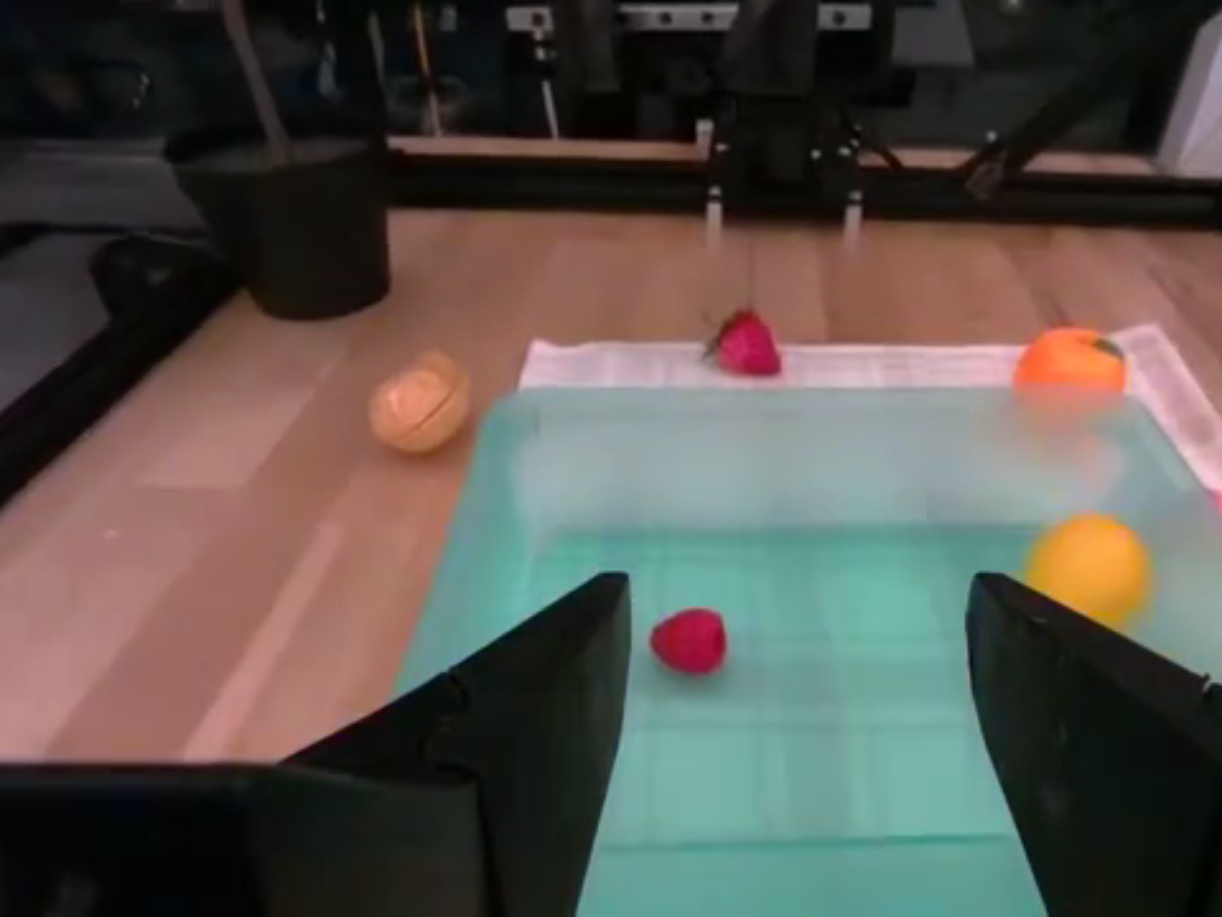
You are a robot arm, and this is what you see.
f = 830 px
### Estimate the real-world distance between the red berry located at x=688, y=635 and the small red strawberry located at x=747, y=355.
200mm

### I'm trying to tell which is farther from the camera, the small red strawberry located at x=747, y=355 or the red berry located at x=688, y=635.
The small red strawberry

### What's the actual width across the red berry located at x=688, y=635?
27mm

